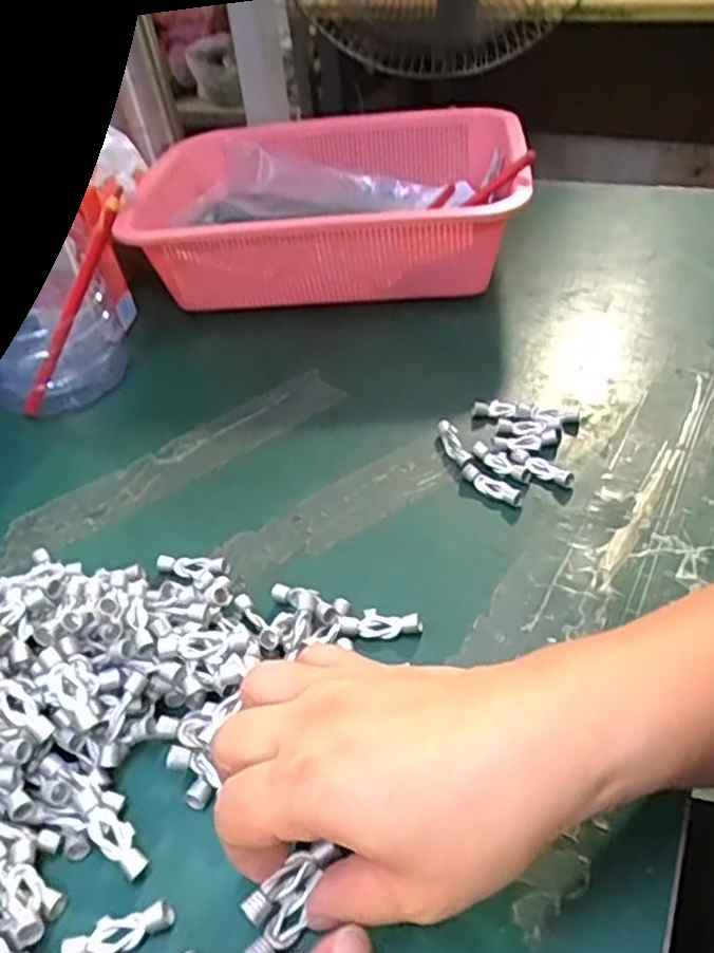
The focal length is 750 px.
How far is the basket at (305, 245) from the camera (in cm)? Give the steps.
Edges: (112, 229), (530, 197)
Actual size: about 33.8 cm
Size in pixels = sqrt((530 - 112)^2 + (229 - 197)^2) = 419 px
Distance = focal length * actual size / size in pixels = 750 * 33.8 / 419 = 60.5 cm
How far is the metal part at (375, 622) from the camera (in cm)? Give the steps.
Edges: (338, 624), (422, 624)
Actual size: about 3.9 cm
Size in pixels = 422 - 338 = 84 px
Distance = focal length * actual size / size in pixels = 750 * 3.9 / 84 = 34.8 cm
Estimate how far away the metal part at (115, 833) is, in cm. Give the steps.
Edges: (90, 785), (132, 881)
Actual size: about 4.0 cm
Size in pixels = sqrt((132 - 90)^2 + (881 - 785)^2) = 105 px
Distance = focal length * actual size / size in pixels = 750 * 4.0 / 105 = 28.6 cm
